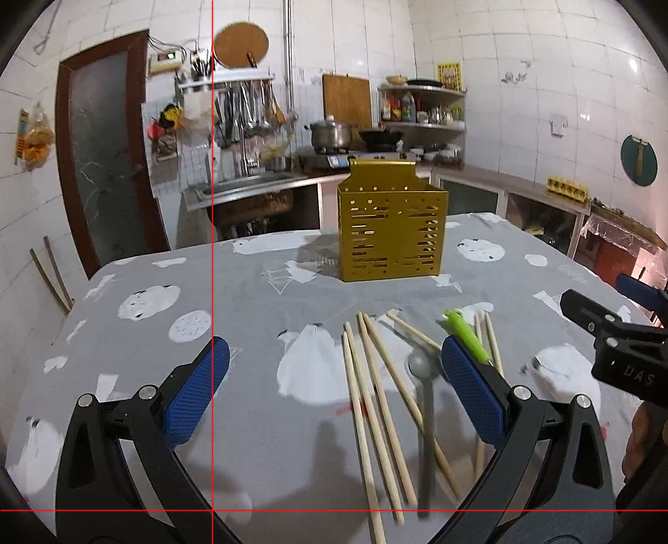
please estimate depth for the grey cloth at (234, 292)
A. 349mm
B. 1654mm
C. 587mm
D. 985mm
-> A.
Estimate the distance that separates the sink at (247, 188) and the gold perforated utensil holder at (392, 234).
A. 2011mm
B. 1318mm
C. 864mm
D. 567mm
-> C.
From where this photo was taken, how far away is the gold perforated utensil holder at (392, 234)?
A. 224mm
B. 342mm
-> B.
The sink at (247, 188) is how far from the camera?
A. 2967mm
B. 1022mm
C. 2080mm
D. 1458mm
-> B.
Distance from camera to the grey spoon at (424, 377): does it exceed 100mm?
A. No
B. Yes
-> B.
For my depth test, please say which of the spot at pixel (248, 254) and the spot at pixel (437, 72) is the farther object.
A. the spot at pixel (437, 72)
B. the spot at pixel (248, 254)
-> A.
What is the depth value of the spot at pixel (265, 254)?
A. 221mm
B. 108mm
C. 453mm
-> C.
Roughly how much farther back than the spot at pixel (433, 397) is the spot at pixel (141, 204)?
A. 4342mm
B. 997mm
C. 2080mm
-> B.
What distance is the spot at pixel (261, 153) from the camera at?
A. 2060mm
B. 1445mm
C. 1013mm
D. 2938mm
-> B.
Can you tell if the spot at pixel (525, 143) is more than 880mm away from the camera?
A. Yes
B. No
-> A.
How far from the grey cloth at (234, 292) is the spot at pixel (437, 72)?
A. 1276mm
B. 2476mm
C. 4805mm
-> B.
